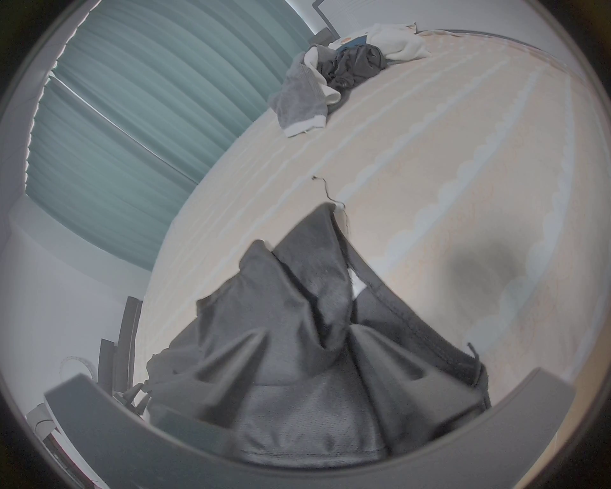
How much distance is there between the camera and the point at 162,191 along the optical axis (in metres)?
1.299

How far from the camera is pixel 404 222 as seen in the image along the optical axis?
0.361 ft

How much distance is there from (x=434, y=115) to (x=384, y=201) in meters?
0.139

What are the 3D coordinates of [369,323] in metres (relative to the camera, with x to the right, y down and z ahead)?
(0.041, 0.050, 0.094)

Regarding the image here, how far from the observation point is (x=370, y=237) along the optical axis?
12.2 centimetres

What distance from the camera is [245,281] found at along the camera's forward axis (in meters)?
0.190

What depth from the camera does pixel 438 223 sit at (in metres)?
0.094

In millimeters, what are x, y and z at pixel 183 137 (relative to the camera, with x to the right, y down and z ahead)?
(-1054, -928, 1067)

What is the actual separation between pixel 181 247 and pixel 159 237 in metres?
1.767

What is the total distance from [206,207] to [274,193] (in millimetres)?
384

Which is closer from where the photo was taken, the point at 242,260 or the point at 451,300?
the point at 451,300

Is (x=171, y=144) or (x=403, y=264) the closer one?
(x=403, y=264)

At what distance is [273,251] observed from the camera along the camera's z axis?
18.5cm

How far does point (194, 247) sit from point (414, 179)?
46.9 cm

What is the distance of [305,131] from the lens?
283 millimetres

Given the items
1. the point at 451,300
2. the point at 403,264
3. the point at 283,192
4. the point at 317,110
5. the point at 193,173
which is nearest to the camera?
the point at 451,300

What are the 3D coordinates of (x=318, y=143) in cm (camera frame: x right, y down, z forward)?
(2.1, -16.1, 23.6)

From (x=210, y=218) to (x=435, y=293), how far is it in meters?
0.462

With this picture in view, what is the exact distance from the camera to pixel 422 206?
0.105m

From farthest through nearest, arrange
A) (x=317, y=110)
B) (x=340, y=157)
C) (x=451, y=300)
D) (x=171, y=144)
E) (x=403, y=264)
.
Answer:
(x=171, y=144), (x=317, y=110), (x=340, y=157), (x=403, y=264), (x=451, y=300)

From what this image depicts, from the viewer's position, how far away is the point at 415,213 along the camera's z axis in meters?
0.107

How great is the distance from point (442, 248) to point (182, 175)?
1.867 metres

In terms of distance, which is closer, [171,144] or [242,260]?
[242,260]
